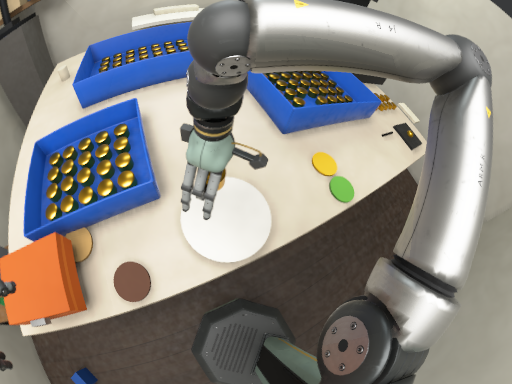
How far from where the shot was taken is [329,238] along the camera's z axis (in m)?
1.454

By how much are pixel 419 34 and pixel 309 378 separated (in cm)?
70.0

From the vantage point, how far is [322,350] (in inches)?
6.37

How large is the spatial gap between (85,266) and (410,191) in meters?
2.844

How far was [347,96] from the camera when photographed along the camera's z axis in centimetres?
100.5

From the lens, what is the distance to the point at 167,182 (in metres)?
0.585

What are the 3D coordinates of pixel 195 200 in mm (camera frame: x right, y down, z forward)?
(-174, 24, 561)

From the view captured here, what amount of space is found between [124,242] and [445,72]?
72.3 cm

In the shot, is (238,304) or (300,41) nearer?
(300,41)

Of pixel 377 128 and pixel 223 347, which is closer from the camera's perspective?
pixel 223 347

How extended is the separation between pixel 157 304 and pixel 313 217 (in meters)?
1.063

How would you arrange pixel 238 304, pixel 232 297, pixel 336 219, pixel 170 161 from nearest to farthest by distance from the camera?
pixel 170 161
pixel 238 304
pixel 232 297
pixel 336 219

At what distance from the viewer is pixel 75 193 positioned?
1.572 feet

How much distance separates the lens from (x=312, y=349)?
1033 millimetres

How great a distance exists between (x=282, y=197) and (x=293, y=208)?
0.164 ft

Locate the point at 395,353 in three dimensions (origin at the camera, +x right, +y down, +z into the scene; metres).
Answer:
(0.116, 0.134, 0.100)

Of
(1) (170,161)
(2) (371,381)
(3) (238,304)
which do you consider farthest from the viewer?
(3) (238,304)

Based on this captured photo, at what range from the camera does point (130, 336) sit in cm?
85.1

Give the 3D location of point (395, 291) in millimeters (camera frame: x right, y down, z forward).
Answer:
(118, 84, 127)

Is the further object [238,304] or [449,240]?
[238,304]

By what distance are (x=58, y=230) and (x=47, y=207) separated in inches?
4.53

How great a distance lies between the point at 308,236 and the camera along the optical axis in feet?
4.686

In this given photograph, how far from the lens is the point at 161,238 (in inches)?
19.82
